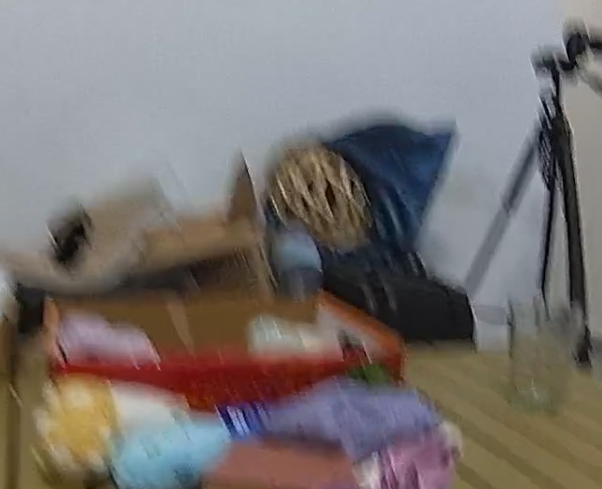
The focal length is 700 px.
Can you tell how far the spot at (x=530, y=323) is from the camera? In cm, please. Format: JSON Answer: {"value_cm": 70.2}
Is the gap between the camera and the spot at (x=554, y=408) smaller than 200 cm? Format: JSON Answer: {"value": true}
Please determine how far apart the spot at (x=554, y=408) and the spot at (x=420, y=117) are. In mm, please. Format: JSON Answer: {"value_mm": 954}
